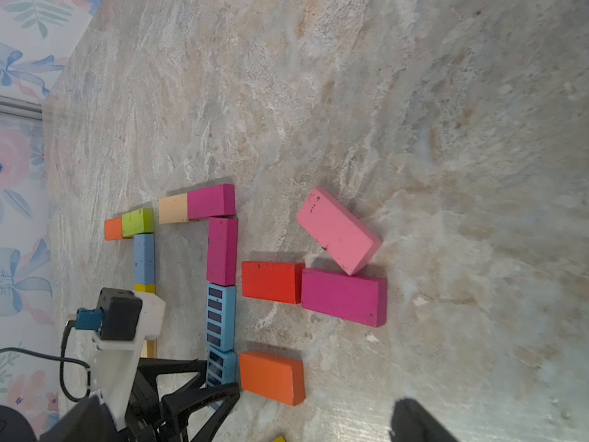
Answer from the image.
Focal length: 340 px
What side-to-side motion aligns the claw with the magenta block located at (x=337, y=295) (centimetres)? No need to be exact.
right by 6
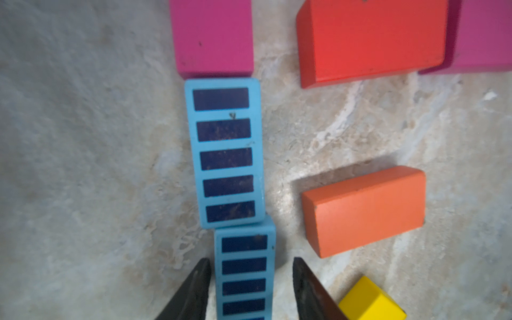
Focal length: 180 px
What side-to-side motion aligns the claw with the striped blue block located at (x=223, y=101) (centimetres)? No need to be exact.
left by 1
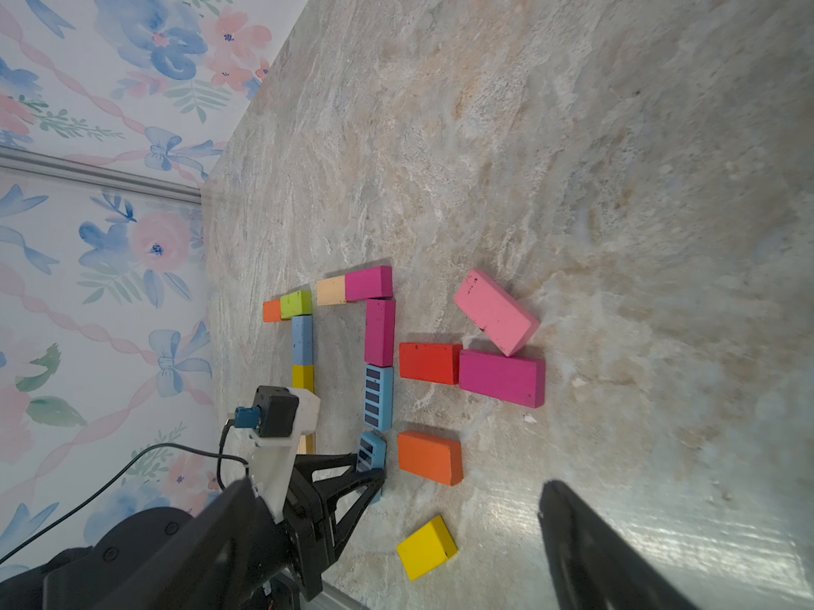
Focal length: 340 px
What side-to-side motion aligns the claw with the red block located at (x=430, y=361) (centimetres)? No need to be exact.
right by 2
